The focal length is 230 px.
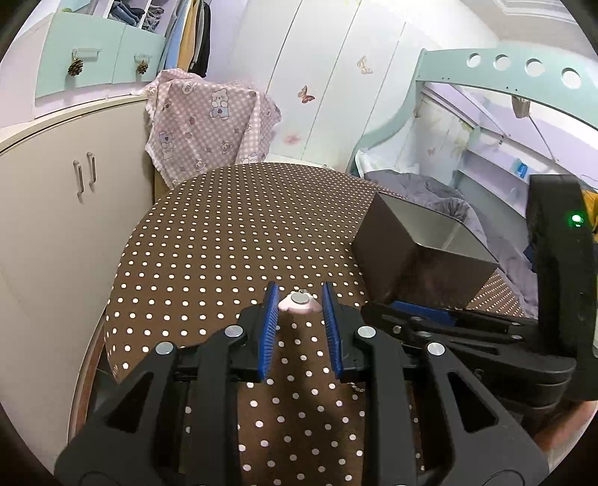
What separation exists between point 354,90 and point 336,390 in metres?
1.773

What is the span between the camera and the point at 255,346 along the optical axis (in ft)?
0.231

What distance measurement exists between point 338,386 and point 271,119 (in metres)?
1.399

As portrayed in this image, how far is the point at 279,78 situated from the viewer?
1.332m

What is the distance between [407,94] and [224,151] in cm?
149.6

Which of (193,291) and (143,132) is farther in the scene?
(143,132)

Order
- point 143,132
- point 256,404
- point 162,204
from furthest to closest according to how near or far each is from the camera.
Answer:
1. point 143,132
2. point 162,204
3. point 256,404

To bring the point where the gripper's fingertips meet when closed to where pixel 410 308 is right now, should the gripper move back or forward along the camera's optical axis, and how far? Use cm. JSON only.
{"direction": "forward", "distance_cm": 2.5}

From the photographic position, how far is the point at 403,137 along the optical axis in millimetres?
1652

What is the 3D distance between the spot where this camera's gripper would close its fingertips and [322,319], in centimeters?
4.0

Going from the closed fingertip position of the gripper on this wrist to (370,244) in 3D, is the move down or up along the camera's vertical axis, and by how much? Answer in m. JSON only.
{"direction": "up", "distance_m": 0.022}

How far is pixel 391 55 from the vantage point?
49.80 inches

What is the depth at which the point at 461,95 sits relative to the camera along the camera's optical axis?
54.60 inches

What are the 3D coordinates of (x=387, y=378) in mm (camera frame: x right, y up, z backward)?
(24, -41, -51)

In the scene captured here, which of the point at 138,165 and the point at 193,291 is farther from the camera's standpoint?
the point at 138,165

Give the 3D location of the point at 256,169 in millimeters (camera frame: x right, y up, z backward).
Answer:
(-70, 100, -362)

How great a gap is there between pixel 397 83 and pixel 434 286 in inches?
71.59

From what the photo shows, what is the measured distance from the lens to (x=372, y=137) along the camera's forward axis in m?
1.626

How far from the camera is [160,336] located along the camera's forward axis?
0.105m

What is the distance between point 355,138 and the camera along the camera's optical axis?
1.646m

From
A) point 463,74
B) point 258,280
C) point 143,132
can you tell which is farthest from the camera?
point 463,74

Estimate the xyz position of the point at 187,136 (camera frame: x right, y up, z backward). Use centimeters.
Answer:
(-47.2, 39.6, -82.8)

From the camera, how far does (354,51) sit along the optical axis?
125.3 cm

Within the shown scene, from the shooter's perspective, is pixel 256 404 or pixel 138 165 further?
pixel 138 165

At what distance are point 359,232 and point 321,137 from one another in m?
1.553

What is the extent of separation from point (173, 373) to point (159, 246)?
0.137m

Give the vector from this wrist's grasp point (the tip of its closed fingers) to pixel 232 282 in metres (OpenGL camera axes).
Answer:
(-0.049, -0.003, -0.029)
